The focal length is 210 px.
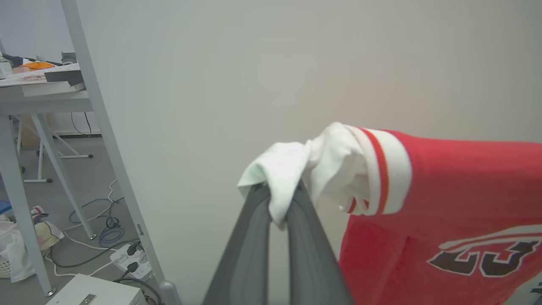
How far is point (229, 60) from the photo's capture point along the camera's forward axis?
31.9 centimetres

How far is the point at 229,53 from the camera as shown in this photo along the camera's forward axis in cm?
31.4

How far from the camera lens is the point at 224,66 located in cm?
32.3

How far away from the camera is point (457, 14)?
0.913 feet

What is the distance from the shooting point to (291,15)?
0.949 feet

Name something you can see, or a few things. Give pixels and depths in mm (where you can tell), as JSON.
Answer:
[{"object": "red garment", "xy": [457, 198]}, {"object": "plain pale wall", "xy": [253, 64], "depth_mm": 321}]
